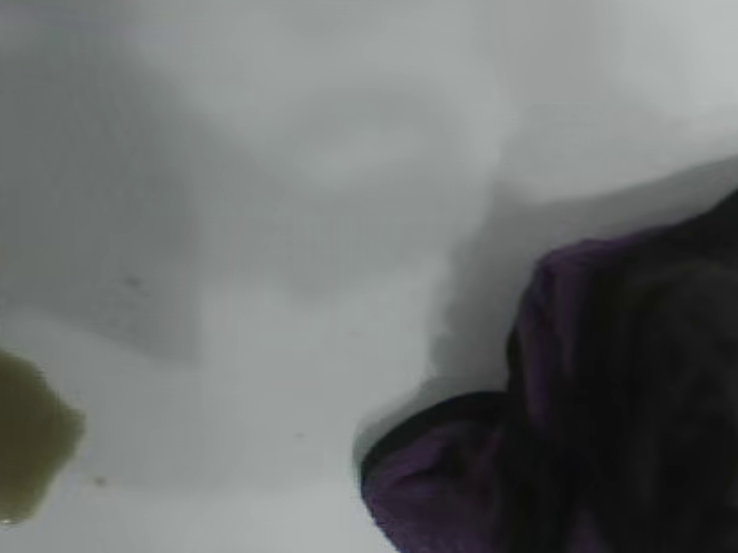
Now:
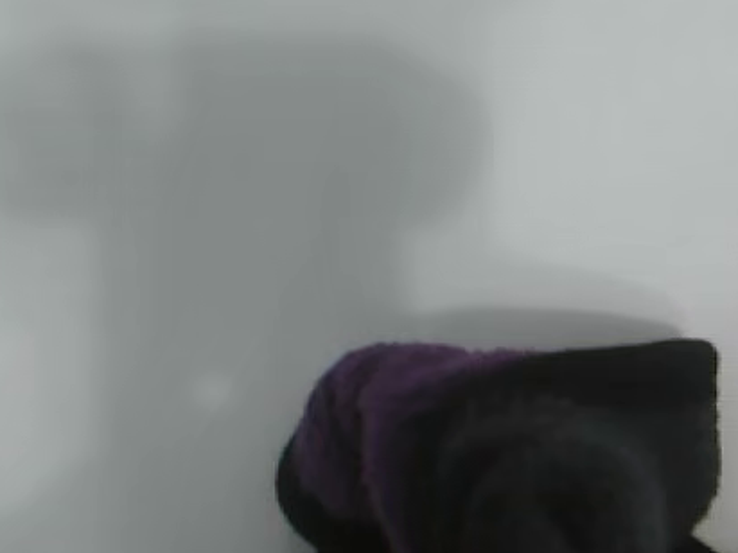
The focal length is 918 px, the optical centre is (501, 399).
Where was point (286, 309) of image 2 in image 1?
out of view
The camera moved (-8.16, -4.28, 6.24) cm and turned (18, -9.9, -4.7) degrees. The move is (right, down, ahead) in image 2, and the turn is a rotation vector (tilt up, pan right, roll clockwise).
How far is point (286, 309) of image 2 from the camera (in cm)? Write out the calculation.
Match in image 1: out of view, so can't triangulate
Estimated depth ~ 15.1 cm
